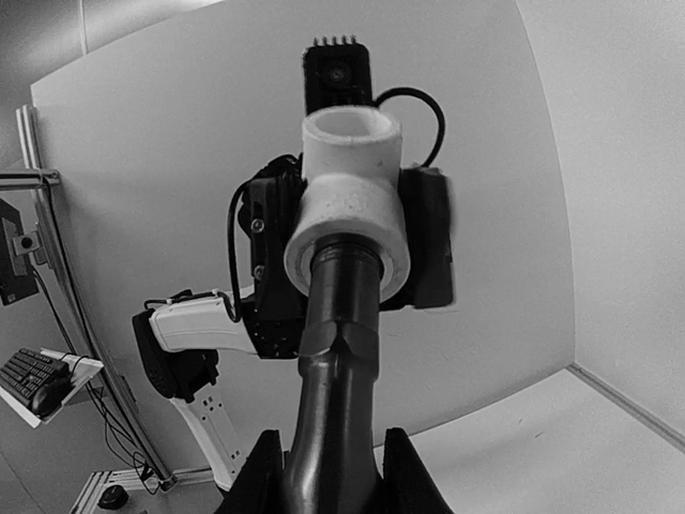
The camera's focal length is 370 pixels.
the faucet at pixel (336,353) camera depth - 9 cm
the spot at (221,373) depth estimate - 70 cm
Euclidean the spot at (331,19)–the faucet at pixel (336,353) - 68 cm
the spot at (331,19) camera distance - 59 cm
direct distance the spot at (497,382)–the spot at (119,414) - 86 cm
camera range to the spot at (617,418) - 55 cm
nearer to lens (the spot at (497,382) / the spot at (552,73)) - The spot at (552,73)
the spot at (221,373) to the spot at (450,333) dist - 48 cm
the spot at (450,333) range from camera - 73 cm
